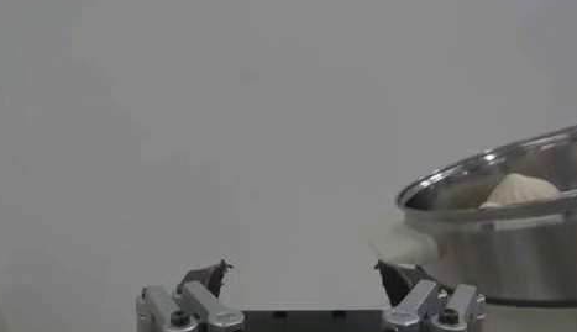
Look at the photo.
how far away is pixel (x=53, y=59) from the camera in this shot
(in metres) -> 0.619 metres
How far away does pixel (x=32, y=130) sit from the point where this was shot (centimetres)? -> 62.1 centimetres
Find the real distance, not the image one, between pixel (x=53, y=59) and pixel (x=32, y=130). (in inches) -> 4.5 inches
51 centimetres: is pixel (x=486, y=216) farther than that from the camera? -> no
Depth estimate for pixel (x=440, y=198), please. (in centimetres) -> 45.9 centimetres
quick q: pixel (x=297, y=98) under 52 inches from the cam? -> yes
